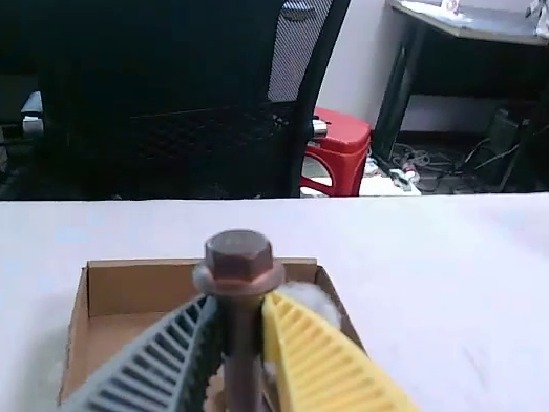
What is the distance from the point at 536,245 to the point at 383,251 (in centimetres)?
16.7

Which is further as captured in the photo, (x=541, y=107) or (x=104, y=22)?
(x=541, y=107)

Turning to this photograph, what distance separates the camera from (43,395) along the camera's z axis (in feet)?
0.841

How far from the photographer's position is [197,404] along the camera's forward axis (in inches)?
3.62

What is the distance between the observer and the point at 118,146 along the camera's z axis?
692 mm

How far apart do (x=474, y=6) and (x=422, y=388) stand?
80.93 inches

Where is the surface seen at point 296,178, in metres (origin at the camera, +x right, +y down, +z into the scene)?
(0.040, -0.051, 0.871)

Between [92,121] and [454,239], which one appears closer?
[454,239]

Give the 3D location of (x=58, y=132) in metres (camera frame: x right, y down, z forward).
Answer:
(-0.309, -0.104, 0.670)

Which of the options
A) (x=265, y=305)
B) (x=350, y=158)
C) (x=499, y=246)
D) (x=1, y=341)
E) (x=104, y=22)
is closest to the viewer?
(x=265, y=305)

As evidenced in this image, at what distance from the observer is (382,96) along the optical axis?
2106 mm

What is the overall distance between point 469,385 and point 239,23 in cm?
53.0

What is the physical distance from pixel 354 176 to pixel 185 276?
4.316 feet

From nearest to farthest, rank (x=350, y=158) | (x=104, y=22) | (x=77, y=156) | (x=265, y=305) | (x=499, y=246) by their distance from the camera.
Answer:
(x=265, y=305) → (x=499, y=246) → (x=104, y=22) → (x=77, y=156) → (x=350, y=158)

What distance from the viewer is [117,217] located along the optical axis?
0.417 meters

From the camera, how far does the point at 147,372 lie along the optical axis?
0.090 m

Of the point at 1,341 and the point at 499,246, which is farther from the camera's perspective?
the point at 499,246

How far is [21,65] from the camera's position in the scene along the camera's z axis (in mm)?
1140

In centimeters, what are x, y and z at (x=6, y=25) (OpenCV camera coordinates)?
(-62.6, -42.1, 109.3)

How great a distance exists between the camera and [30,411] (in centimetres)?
24.7

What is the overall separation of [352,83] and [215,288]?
2.039 meters

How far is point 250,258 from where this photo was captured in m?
0.106

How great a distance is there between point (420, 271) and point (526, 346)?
9.5 cm
